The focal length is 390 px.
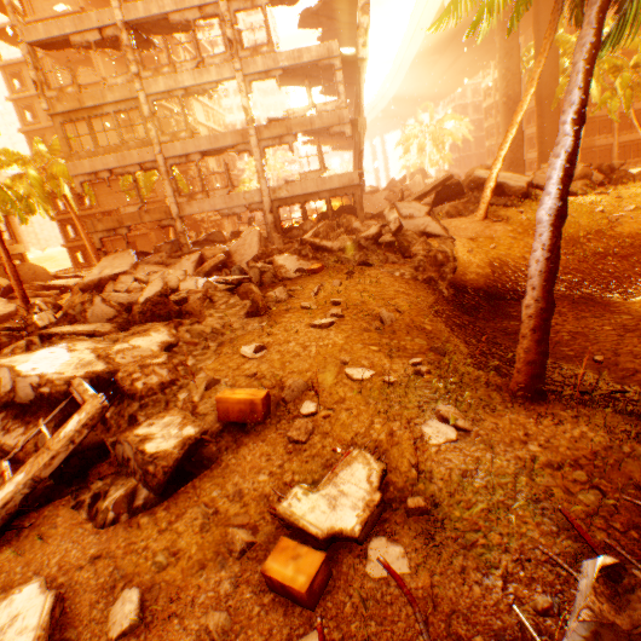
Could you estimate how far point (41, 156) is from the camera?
2888 centimetres

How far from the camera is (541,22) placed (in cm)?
2724

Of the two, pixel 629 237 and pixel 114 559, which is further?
pixel 629 237

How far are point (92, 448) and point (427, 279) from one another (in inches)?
393

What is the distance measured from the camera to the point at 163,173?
20.5 m

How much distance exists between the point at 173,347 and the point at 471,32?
11.0 meters

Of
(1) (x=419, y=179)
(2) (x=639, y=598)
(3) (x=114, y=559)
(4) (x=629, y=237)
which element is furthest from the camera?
(1) (x=419, y=179)

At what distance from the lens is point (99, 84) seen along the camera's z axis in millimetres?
40193

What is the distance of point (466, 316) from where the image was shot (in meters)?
11.8

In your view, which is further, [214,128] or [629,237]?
[214,128]

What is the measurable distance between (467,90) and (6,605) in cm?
8658

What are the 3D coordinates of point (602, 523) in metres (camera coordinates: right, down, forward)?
(2.66, 1.90, 3.58)

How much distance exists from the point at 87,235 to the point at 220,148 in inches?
621

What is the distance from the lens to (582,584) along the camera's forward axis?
82.5 inches

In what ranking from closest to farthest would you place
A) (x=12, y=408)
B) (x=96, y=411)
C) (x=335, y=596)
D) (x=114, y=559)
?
(x=335, y=596)
(x=114, y=559)
(x=96, y=411)
(x=12, y=408)

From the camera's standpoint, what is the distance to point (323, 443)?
5233 mm

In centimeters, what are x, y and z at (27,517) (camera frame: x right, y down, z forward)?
(-384, 257, 545)

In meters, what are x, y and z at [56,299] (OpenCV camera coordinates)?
(-15.30, -1.30, 23.41)

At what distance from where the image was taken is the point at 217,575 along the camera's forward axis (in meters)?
3.96

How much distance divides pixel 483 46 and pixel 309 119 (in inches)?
1393

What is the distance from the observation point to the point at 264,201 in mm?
20551

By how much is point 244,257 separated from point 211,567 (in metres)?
16.4

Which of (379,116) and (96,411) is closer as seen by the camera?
(96,411)
